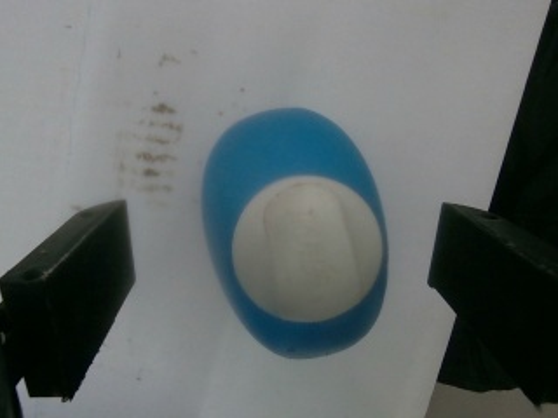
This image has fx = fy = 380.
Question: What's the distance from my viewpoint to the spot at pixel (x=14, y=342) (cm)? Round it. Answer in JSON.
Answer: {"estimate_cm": 7}

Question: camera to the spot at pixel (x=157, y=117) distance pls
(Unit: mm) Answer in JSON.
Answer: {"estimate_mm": 257}

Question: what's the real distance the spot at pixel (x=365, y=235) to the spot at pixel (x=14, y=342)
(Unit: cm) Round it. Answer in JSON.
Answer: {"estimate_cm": 7}

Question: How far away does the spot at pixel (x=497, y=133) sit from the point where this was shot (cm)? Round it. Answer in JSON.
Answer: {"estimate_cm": 28}

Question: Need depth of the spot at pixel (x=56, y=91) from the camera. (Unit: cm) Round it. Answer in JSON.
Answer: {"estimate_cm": 25}

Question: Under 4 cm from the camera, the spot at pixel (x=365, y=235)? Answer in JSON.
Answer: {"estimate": false}

